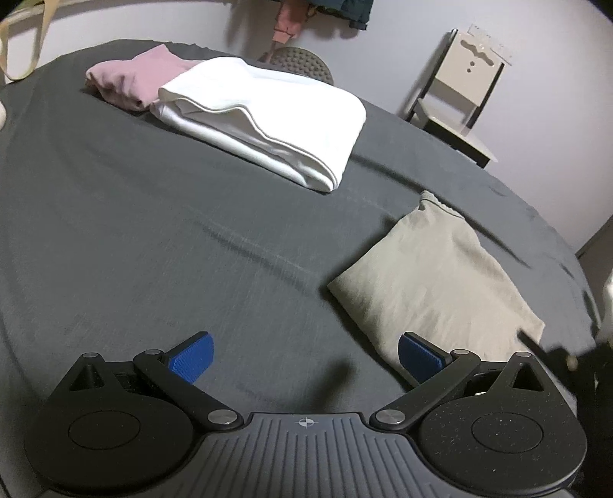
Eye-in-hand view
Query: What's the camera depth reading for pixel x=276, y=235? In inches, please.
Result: Approx. 8.4 in
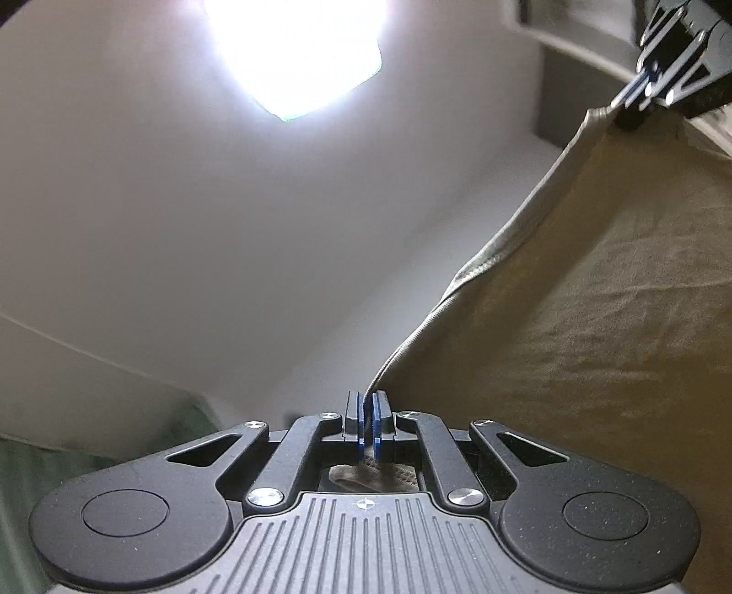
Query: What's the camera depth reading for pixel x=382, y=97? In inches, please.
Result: Approx. 48.2 in
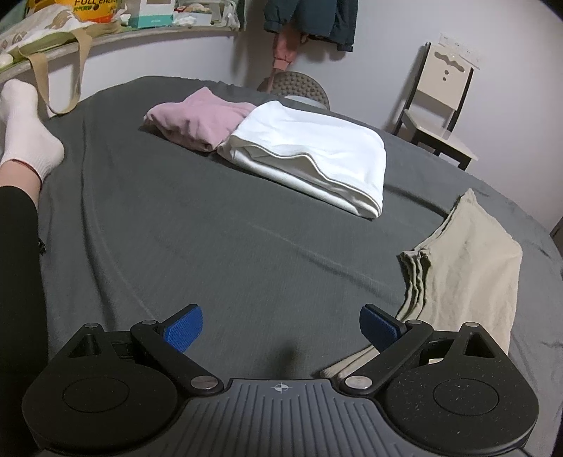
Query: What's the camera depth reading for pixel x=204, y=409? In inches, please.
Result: Approx. 2.1 in
